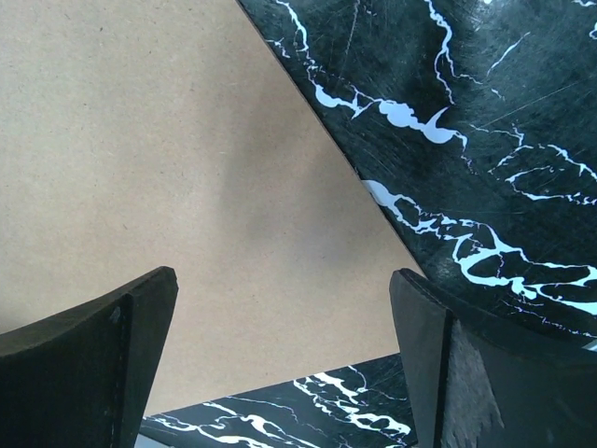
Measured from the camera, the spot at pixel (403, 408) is 26cm away.
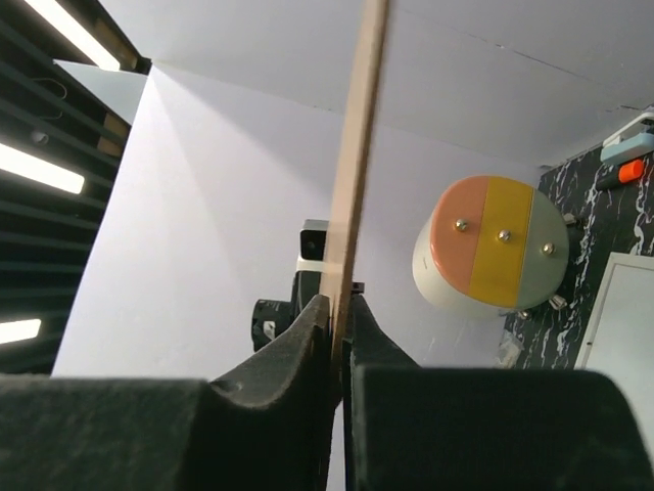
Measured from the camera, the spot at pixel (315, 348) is 10cm away.
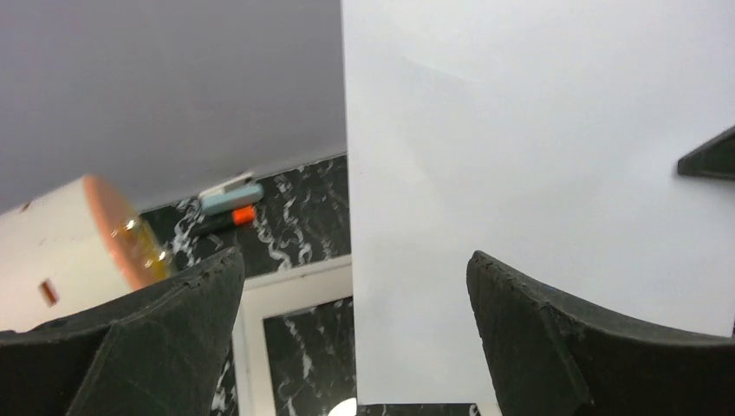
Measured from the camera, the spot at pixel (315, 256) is 62cm away.
